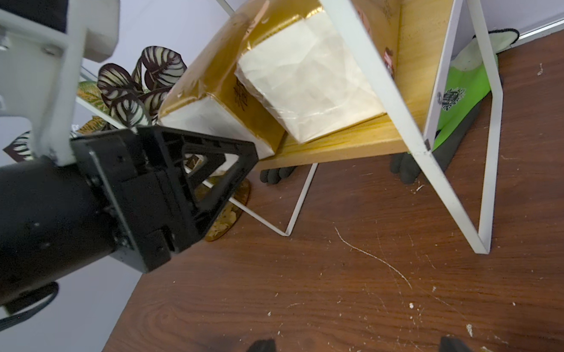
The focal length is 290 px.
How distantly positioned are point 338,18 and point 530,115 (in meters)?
0.295

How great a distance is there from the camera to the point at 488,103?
32.2 cm

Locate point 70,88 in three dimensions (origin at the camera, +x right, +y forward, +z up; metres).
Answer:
(-0.104, 0.177, 0.041)

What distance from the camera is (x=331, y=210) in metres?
0.422

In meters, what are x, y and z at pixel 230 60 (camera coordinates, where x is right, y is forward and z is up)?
(-0.034, 0.229, 0.078)

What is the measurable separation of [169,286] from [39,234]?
1.741 feet

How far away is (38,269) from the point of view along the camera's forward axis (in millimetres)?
160

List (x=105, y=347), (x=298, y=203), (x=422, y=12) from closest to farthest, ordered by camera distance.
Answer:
1. (x=422, y=12)
2. (x=298, y=203)
3. (x=105, y=347)

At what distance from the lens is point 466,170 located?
0.295 m

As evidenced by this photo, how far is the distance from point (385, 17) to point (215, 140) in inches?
5.58

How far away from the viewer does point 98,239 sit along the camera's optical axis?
173 millimetres

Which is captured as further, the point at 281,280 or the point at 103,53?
the point at 281,280

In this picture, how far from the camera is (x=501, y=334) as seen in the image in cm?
19.7

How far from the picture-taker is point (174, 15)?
582mm

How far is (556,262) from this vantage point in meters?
0.193

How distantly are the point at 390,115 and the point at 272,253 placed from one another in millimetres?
356

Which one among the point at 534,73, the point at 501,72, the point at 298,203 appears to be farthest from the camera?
the point at 298,203

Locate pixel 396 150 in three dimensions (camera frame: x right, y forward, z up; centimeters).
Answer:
(7.6, 17.7, 1.6)

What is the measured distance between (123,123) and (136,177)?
28.2 cm

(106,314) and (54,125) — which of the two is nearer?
(54,125)

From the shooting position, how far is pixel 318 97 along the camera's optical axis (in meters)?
0.194

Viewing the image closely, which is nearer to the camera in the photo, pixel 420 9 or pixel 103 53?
pixel 103 53

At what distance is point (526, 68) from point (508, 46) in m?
0.049
